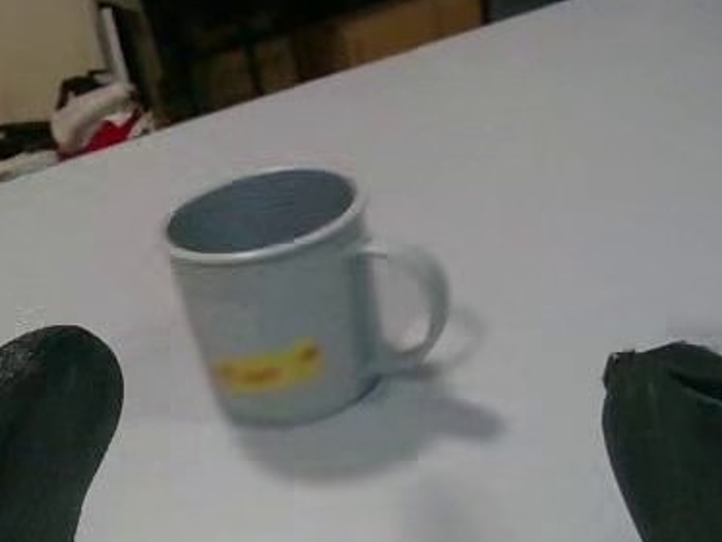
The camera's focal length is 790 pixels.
<question>How distant is the mug at (277, 289) from point (223, 357), in metres?</question>
<answer>0.038 m</answer>
<question>Quick check: how far is point (312, 541) from point (213, 242), in metres?</question>
<answer>0.136 m</answer>
<question>Please compute the straight-line distance between point (661, 330) and point (268, 335). Answer in metres.</question>
<answer>0.166 m</answer>
